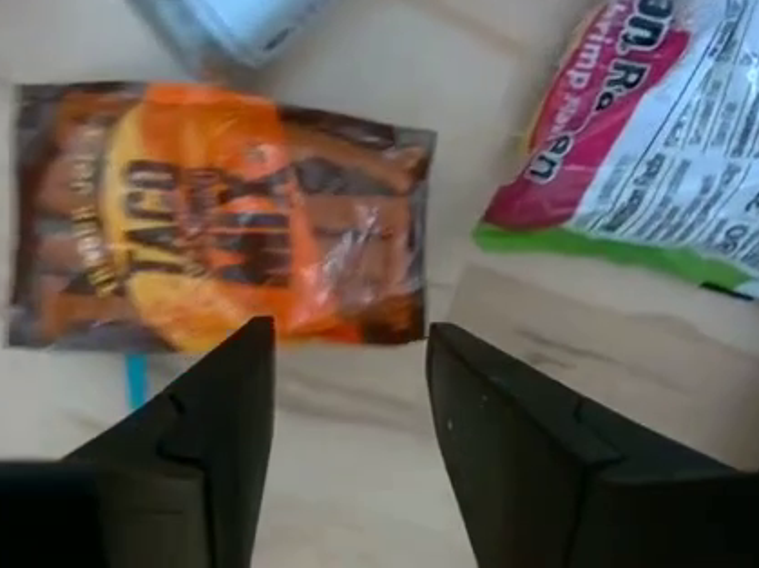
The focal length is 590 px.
Query: If you stood in front of the camera looking at it, would the ramen pack be on your right?
Result: No.
Query: Which way does the ramen pack slide in the picture if it's pulled away from the orange taco mix packet at (218, 243), left or right?
Result: Right.
